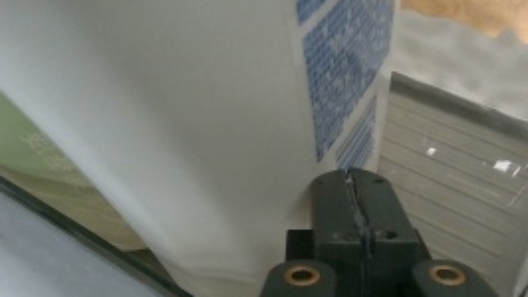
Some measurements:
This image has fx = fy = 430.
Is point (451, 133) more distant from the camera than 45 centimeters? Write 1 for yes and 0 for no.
0

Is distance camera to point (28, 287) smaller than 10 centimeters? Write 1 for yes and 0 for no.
0

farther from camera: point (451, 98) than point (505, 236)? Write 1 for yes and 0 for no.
1

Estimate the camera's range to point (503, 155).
18.4 centimeters

